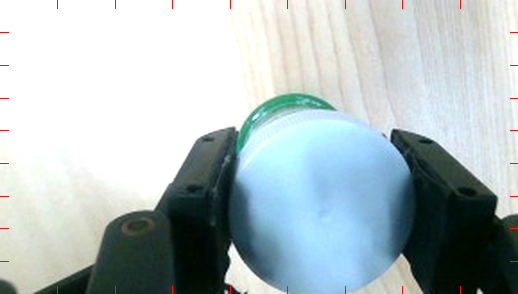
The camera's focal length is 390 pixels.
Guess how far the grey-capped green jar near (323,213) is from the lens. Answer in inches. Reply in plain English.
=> 3.1 inches, roughly.
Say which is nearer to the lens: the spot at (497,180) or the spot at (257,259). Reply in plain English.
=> The spot at (257,259), it seems.
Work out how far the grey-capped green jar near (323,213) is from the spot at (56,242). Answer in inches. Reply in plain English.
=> About 6.7 inches.
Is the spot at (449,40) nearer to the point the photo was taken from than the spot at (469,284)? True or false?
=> false
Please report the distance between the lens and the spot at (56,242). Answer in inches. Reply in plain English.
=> About 7.8 inches from the camera.
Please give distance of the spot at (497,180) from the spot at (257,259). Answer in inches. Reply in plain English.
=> Close to 6.7 inches.
